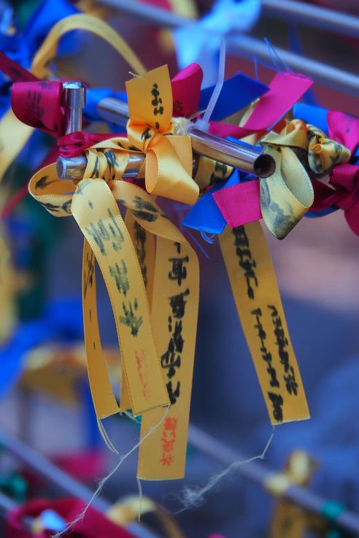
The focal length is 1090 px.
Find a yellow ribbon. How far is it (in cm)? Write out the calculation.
Location: (263, 321)
Opposite edges: (238, 226), (290, 420)
Span in pixels = sqrt((290 - 238)**2 + (420 - 226)**2) = 201 px
Actual span ~ 11.6 cm
Distance = focal length * actual span / span in pixels = 1090 * 11.6 / 201 = 62.9 cm
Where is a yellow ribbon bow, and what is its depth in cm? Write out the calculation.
Location: (137, 284)
Opposite edges: (134, 79), (163, 477)
Span in pixels = sqrt((163 - 134)**2 + (477 - 79)**2) = 399 px
Actual span ~ 21.4 cm
Distance = focal length * actual span / span in pixels = 1090 * 21.4 / 399 = 58.5 cm
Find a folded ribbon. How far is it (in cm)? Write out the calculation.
Location: (155, 140)
Opposite edges: (142, 76), (179, 200)
Span in pixels = sqrt((179 - 142)**2 + (200 - 76)**2) = 129 px
Actual span ~ 7.0 cm
Distance = focal length * actual span / span in pixels = 1090 * 7.0 / 129 = 59.1 cm
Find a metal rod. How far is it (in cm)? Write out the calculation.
Location: (202, 143)
Opposite edges: (98, 104), (273, 169)
Span in pixels = sqrt((273 - 98)**2 + (169 - 104)**2) = 187 px
Actual span ~ 10.4 cm
Distance = focal length * actual span / span in pixels = 1090 * 10.4 / 187 = 60.6 cm
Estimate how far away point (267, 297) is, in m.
0.63
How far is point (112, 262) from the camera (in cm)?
56.1
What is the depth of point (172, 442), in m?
0.63
